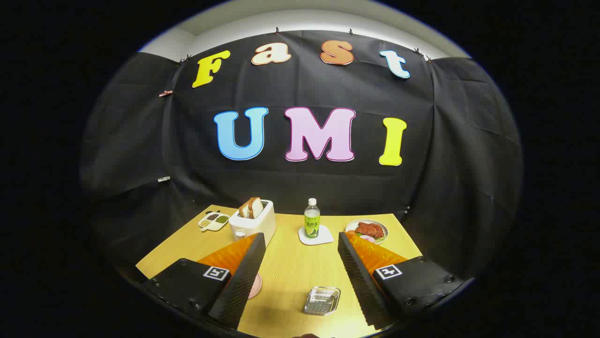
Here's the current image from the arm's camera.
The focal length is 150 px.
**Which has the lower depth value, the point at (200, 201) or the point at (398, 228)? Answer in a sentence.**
It looks like the point at (398, 228) is nearer.

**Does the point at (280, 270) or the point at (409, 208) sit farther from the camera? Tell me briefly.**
The point at (409, 208), by depth.

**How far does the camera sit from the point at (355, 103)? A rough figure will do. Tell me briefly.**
Maybe 0.68m.

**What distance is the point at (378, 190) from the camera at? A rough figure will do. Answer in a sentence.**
I'd estimate 0.80m.

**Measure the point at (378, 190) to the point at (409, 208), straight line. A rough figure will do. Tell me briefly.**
~0.33m

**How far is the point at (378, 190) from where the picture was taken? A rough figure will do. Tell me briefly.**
Roughly 0.80m.

